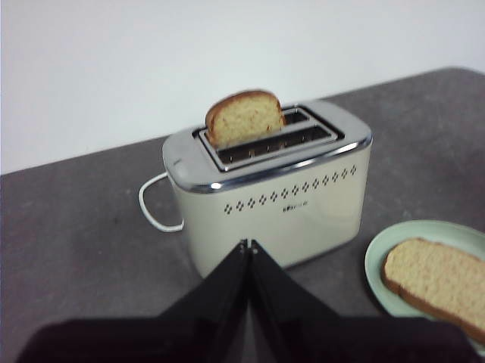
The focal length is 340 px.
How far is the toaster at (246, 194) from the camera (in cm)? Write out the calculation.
Real span ≈ 23.0 cm
Endpoints: (180, 210), (367, 167)
Span in pixels = √((367 − 180)² + (210 − 167)²) = 192 px
Distance = focal length × real span / span in pixels = 340 × 23.0 / 192 = 40.7 cm
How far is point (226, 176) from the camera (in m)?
0.364
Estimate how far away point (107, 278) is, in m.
0.497
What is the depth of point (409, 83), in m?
0.977
